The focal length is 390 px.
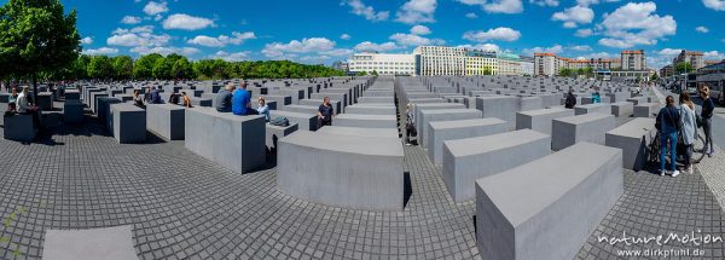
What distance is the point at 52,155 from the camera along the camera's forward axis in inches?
339

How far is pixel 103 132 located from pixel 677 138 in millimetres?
15512

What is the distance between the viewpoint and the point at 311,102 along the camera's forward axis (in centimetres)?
1630

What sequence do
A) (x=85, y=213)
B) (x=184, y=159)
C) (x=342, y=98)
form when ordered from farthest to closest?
1. (x=342, y=98)
2. (x=184, y=159)
3. (x=85, y=213)

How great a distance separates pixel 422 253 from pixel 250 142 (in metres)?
5.02

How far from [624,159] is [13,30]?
1685 centimetres

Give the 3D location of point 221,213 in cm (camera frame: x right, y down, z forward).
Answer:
(-218, 129, 599)

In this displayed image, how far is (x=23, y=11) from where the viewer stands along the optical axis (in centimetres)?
1193

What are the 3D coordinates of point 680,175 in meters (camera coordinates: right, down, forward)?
(6.45, 0.93, 7.82)

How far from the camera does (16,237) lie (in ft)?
15.5

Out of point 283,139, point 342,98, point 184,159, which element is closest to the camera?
point 283,139

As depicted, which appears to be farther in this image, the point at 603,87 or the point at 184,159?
the point at 603,87

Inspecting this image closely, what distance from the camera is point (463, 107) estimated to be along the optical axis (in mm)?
14945

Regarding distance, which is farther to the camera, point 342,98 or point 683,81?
point 683,81

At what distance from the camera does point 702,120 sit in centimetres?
908

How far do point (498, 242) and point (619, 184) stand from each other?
12.3 ft

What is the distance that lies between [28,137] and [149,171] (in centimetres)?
505

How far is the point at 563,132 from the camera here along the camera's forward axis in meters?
11.0

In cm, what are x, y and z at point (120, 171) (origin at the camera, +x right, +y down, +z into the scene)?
(-481, 82, 767)

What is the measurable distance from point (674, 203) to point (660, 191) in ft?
2.32

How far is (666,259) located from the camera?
4547 mm

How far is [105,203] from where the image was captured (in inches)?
235

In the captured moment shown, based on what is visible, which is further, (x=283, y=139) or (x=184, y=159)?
(x=184, y=159)
